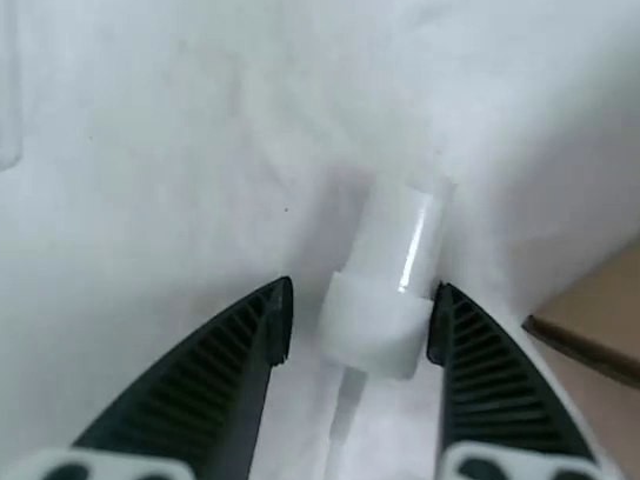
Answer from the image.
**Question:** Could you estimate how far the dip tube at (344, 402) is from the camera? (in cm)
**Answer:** ~14.0 cm

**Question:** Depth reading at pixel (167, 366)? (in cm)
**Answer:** ~10.2 cm

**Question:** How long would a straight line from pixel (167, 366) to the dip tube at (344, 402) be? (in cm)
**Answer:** ~5.5 cm

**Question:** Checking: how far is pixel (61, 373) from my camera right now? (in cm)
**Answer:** ~14.1 cm

